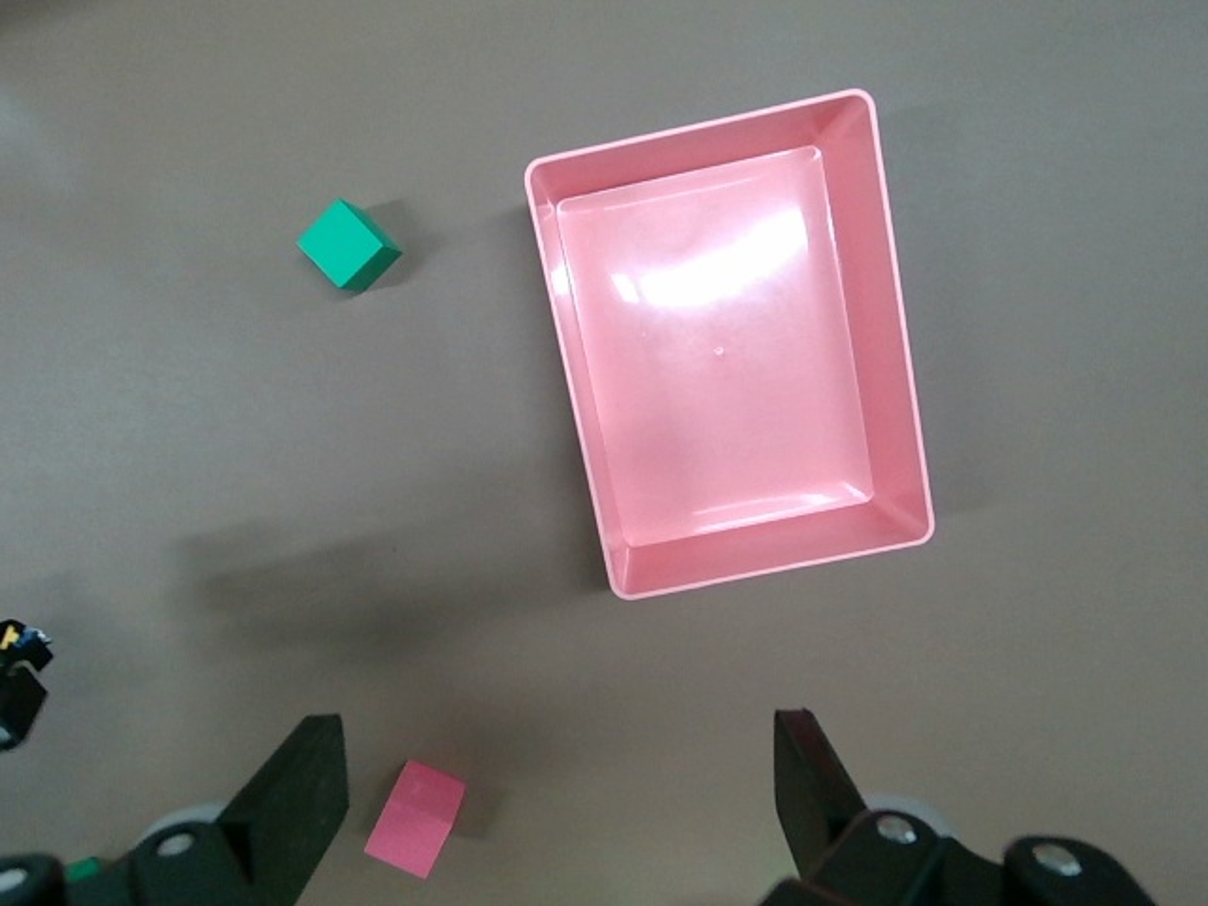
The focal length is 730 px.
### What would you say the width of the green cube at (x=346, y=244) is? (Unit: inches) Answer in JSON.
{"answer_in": 2.5}

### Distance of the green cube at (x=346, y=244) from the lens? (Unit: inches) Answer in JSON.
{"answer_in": 22.0}

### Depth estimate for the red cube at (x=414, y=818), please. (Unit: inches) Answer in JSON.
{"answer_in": 24.8}

